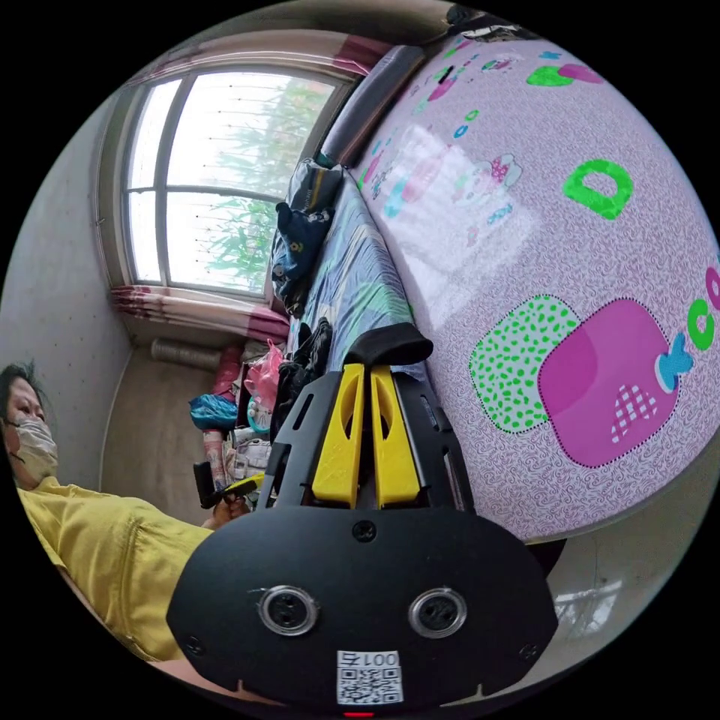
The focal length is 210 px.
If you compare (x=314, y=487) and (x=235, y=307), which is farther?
(x=235, y=307)

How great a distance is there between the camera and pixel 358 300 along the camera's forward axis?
476 millimetres

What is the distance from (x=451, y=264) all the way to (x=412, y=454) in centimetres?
33.2

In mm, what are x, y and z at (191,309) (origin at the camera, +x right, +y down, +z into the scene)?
(-1841, -624, 1807)

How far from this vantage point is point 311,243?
98.2 cm

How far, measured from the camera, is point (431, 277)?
34.4cm

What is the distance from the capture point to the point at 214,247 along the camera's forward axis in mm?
1785

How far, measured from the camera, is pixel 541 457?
154 mm

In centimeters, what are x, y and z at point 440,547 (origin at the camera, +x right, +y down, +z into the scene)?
(2.0, 4.5, 3.9)

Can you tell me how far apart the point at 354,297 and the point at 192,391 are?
9.076 feet

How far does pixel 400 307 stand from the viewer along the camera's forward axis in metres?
0.361

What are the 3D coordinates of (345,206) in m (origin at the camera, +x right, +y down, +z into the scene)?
(-0.066, -0.681, 0.746)

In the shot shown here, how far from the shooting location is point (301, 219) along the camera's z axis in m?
0.902

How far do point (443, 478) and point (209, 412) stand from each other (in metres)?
2.336

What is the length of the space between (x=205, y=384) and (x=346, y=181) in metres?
2.693

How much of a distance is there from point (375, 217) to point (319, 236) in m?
0.511

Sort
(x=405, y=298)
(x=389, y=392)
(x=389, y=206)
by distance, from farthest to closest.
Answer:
(x=389, y=206)
(x=405, y=298)
(x=389, y=392)

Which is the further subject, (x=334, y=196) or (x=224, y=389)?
(x=224, y=389)

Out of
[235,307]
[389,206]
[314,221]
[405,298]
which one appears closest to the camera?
[405,298]

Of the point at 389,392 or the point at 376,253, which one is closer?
the point at 389,392

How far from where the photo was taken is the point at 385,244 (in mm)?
501

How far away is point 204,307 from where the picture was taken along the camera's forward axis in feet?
6.117

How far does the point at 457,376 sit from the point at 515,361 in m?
0.085
